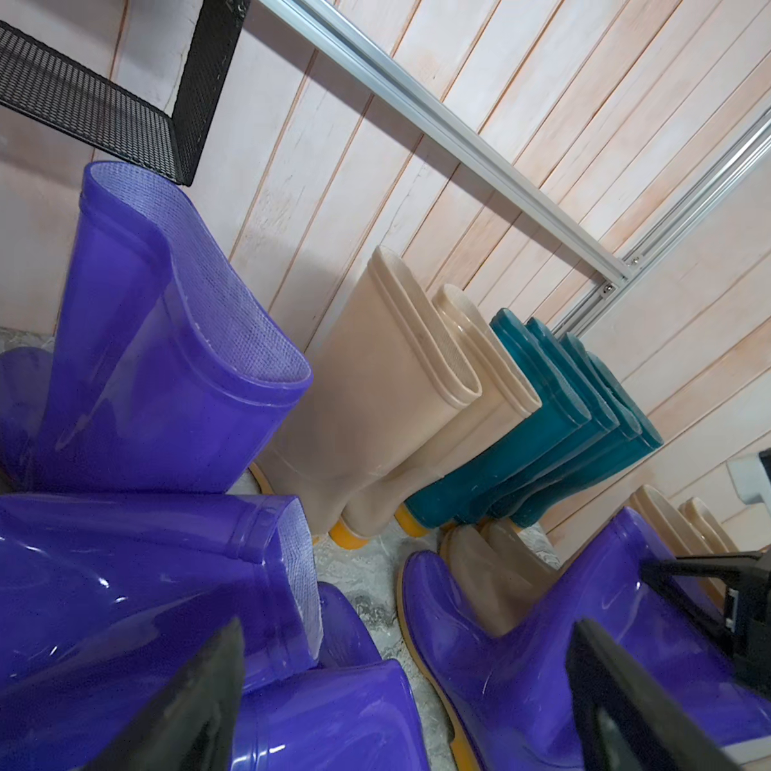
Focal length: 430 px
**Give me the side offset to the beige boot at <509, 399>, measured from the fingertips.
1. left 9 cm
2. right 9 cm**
2

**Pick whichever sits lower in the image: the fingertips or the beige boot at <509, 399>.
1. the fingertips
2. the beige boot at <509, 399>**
1

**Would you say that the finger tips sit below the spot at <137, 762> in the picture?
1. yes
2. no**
2

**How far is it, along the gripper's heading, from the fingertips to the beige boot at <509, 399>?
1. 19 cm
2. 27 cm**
2

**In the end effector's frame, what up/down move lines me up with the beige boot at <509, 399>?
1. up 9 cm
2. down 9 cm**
2

